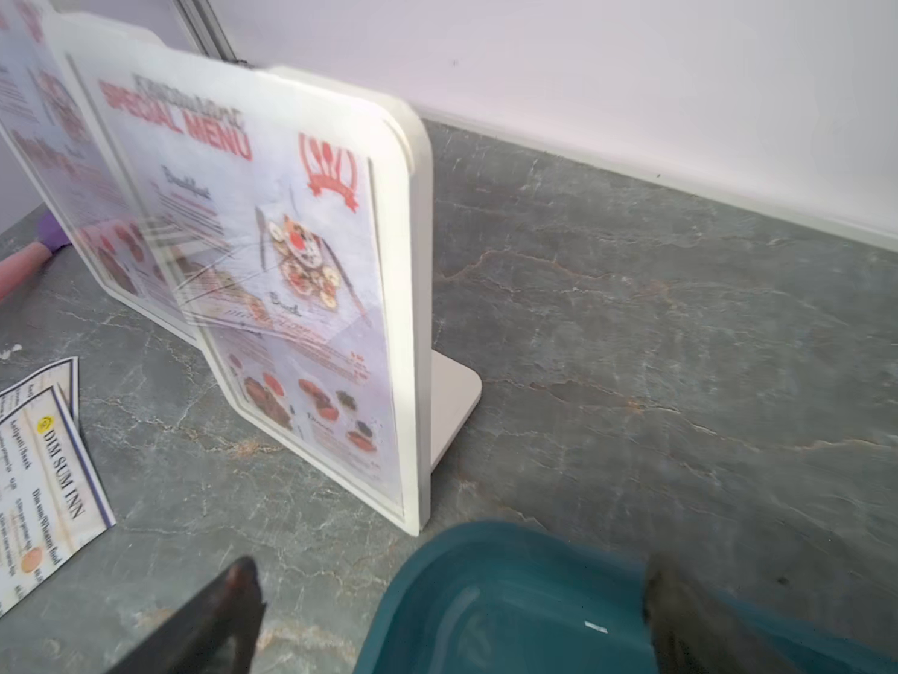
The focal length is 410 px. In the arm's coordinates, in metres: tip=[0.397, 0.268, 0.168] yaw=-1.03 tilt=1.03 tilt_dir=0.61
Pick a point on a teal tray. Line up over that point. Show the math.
Teal tray: at (509, 632)
Spot straight below the gripper: (484, 609)
Gap right in the image ~ 0.013 m
Gap up in the image ~ -0.010 m
Image right, in the arm's axes = (cos(yaw), sin(yaw)) = (cos(-1.03), sin(-1.03)) = (0.515, -0.857)
Image up, in the arm's axes = (-sin(yaw), cos(yaw)) = (0.857, 0.515)
Move = gap right * image right + gap up * image up = 0.013 * (0.515, -0.857) + (-0.010) * (0.857, 0.515) = (-0.002, -0.016) m
Target = tip + move = (0.397, 0.268) + (-0.002, -0.016) = (0.395, 0.252) m
Length of the move = sqrt((-0.002)**2 + (-0.016)**2) = 0.016 m
Lined up before the move (within 0.02 m)? 0.016 < 0.02, so yes
